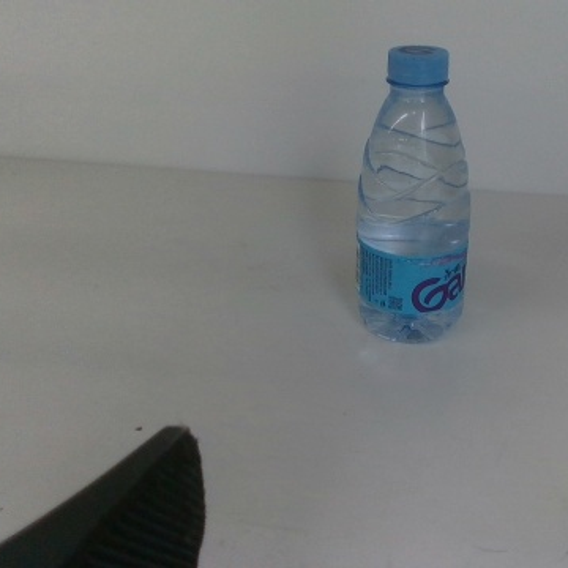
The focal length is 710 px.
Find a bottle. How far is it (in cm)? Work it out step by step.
Pixel: (414, 218)
Edges: (413, 46), (413, 341)
Size in the image = 341 - 46 = 295 px
True size: about 16.5 cm
Distance from the camera = focal length * true size / size in the image = 710 * 16.5 / 295 = 39.7 cm
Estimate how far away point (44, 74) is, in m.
0.636
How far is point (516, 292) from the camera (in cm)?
48.2
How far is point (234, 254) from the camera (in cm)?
52.0
